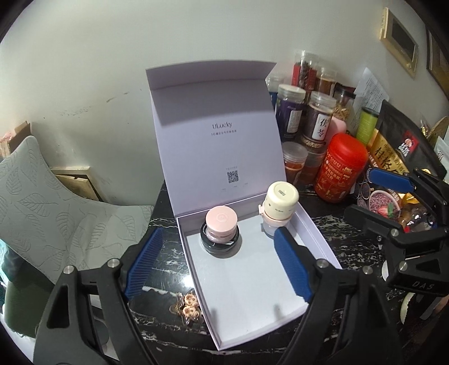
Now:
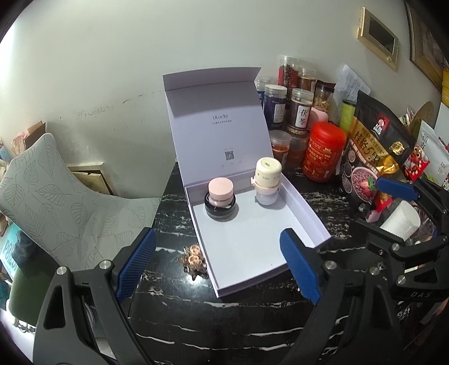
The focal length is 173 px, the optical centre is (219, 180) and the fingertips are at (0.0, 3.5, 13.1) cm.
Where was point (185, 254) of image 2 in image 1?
[178, 302]
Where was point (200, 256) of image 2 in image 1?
[197, 307]
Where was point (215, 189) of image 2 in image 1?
[214, 222]
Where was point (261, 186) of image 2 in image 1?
[272, 217]
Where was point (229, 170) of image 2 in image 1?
[232, 195]
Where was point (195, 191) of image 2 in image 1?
[189, 220]
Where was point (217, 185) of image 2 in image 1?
[217, 218]
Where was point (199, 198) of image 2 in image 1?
[194, 227]
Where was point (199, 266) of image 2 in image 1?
[196, 318]
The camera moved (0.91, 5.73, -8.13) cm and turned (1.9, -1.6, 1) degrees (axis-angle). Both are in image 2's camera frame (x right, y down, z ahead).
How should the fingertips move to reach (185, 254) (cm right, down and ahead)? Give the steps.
In image 1: (178, 302)
Lens distortion: too large to triangulate
Depth by eye: about 28.1 cm
Right of the camera: about -6.0 cm
Down from the camera: about 13.1 cm
Offset = (right, down, depth) - fingertips = (-6.0, 13.1, 28.1) - (0.0, 3.5, 13.1) = (-6.0, 9.6, 15.0) cm
Is that point where the fingertips would close? no
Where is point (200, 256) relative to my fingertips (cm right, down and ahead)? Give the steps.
In image 1: (197, 307)
Lens distortion: too large to triangulate
Depth by eye: about 26.7 cm
Right of the camera: about -3.1 cm
Down from the camera: about 12.7 cm
Offset = (right, down, depth) - fingertips = (-3.1, 12.7, 26.7) - (0.0, 3.5, 13.1) = (-3.1, 9.2, 13.6) cm
Is that point where the fingertips would close? no
